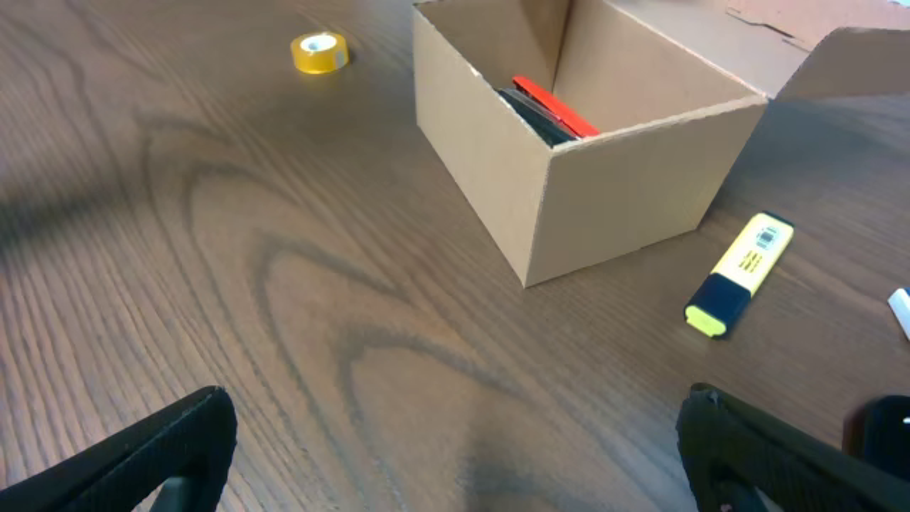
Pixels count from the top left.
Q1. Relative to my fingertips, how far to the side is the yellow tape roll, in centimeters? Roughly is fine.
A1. left 13 cm

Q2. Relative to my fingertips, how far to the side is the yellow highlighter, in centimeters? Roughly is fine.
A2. right 15 cm

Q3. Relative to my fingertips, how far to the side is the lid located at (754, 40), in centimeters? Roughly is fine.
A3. right 22 cm

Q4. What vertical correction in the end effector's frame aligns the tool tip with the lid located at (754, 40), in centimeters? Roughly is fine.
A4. up 7 cm

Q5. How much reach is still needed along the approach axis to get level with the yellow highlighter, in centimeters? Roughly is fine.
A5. 15 cm

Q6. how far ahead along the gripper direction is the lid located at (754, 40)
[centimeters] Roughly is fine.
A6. 29 cm

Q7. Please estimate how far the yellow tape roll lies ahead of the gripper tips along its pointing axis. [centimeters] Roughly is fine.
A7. 42 cm

